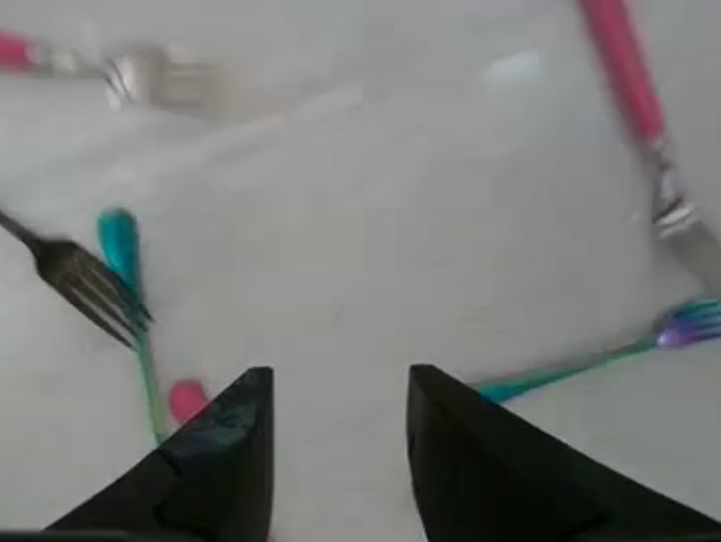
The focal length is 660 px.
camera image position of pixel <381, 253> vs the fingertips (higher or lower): Higher
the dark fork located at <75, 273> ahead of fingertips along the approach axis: 8.2 in
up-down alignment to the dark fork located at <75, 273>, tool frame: Down by 1.9 in
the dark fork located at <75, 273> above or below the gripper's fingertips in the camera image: Above
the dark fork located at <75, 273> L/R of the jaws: Left
